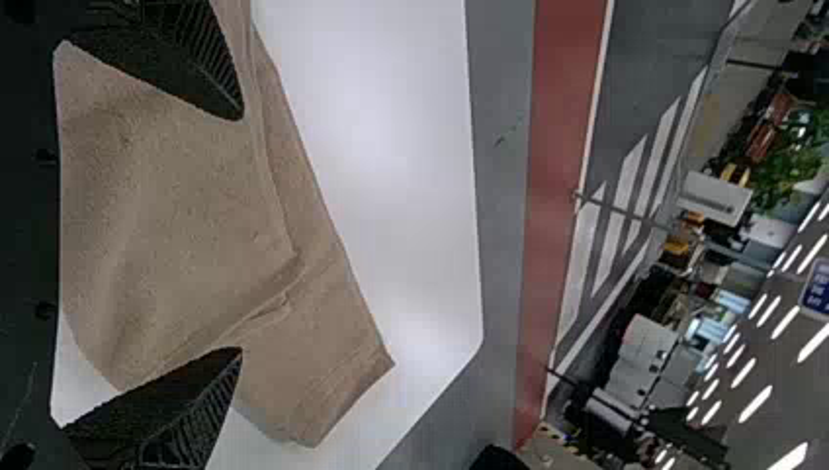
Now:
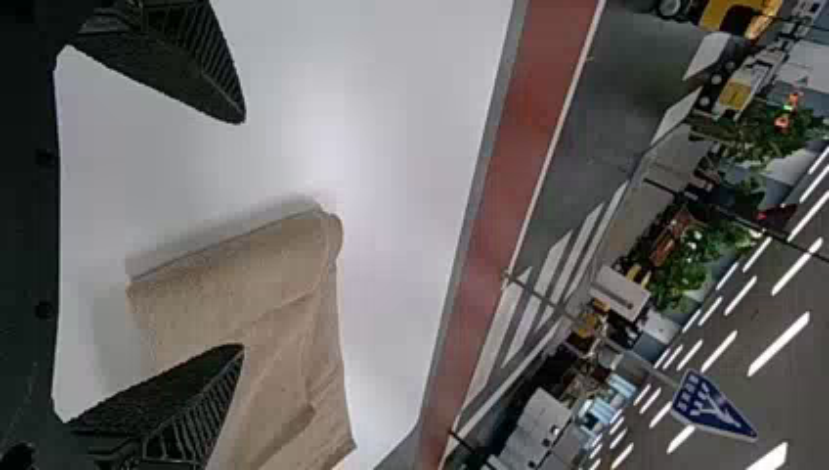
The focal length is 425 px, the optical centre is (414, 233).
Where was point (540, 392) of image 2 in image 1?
[638, 318]
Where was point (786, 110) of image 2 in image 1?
out of view
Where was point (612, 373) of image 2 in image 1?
[718, 288]
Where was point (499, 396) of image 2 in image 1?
[594, 328]
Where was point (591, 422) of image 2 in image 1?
[701, 343]
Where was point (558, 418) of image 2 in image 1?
[662, 342]
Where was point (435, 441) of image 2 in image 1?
[532, 379]
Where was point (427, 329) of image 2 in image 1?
[459, 214]
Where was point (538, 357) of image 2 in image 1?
[630, 282]
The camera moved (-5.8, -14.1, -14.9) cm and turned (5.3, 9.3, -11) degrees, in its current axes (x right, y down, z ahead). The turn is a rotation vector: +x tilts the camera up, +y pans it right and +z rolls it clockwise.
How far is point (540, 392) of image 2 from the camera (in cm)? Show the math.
In image 1: (638, 318)
Lens distortion: small
With the camera's turn undone = (638, 318) rotated by (-5.3, -9.3, 11) degrees = (538, 386)
Shift in y = 386 - 392 = -6 px, too small to triangulate
Depth ≈ 722.6 cm
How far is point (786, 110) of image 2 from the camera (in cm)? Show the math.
In image 1: out of view, so can't triangulate
Depth ≈ 736.2 cm
